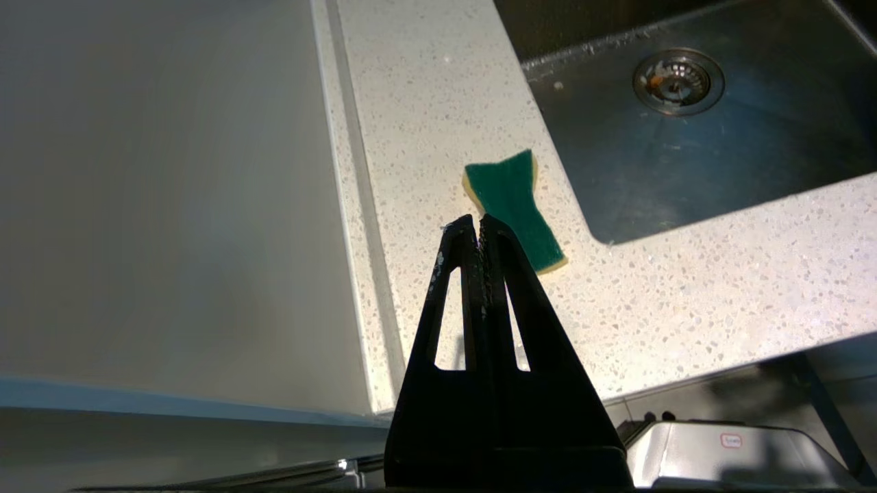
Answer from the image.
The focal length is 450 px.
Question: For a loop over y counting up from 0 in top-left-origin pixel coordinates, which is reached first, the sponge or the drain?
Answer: The drain

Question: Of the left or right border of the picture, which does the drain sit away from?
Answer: Left

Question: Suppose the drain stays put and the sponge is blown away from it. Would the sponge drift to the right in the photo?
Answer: No

